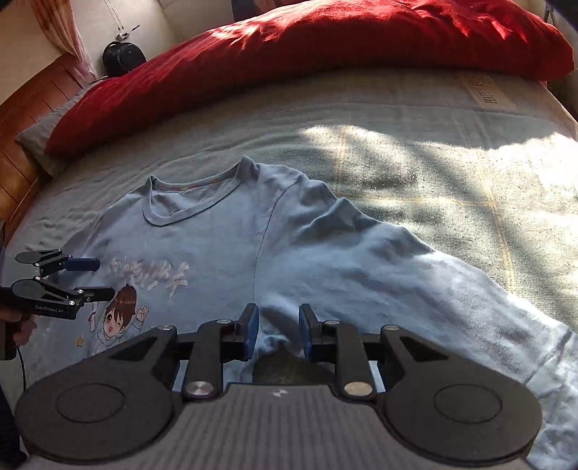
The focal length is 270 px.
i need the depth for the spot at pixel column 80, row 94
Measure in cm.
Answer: 102.5 cm
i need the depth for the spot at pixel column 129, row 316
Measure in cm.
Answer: 24.0 cm
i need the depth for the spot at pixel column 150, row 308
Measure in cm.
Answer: 23.6 cm
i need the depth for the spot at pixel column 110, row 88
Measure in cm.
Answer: 75.7 cm
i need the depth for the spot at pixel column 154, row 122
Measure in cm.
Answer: 62.3 cm
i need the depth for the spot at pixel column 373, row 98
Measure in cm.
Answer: 34.4 cm
